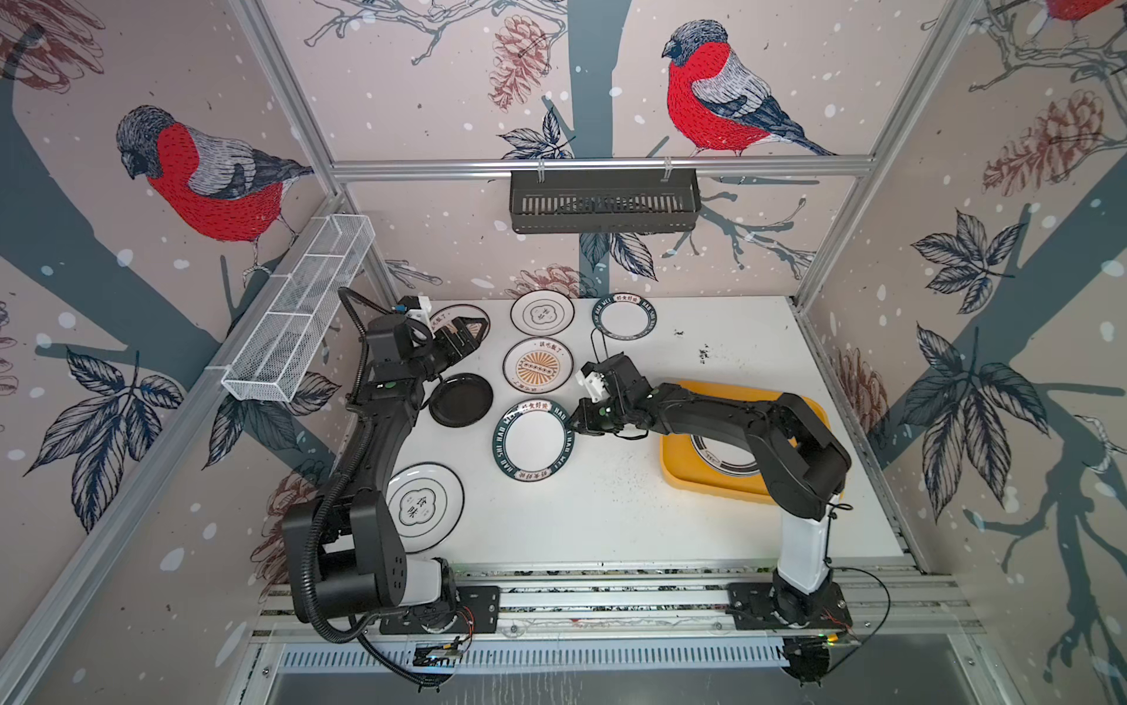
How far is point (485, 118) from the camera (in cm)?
88.1
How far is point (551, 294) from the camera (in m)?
1.232
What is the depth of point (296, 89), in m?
0.813
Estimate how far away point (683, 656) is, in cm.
70.4
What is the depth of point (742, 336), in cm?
115.3
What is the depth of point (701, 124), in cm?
90.4
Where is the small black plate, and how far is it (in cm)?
(459, 401), 100.3 cm
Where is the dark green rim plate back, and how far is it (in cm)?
(623, 316), 118.9 cm
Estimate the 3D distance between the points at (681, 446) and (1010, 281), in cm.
59.4
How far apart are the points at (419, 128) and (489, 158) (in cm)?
15.1
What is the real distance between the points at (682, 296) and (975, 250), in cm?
64.2
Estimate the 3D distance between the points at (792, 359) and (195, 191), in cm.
125.3
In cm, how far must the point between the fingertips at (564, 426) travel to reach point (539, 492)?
14.2
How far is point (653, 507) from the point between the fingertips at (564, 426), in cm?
23.9
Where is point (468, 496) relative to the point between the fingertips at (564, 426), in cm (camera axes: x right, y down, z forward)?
-19.8, 13.7, -2.5
